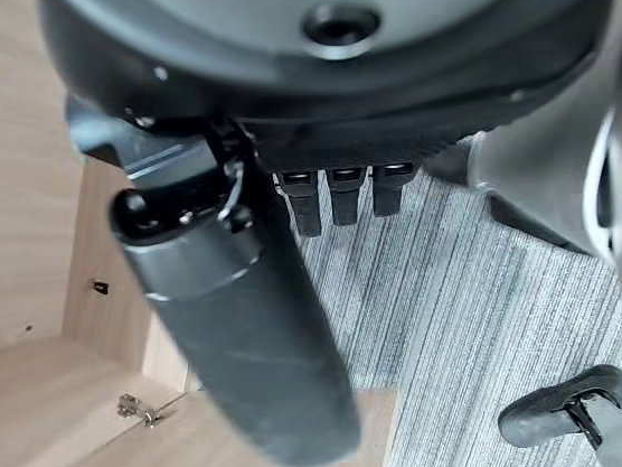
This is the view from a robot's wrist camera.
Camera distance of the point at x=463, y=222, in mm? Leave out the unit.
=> 581
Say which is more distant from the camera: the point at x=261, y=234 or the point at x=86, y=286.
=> point at x=86, y=286
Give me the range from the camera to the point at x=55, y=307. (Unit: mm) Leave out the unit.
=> 546
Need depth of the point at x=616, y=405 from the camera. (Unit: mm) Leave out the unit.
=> 488
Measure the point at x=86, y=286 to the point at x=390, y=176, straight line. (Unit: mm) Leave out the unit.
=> 617
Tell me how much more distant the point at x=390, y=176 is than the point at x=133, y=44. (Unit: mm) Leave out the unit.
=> 68
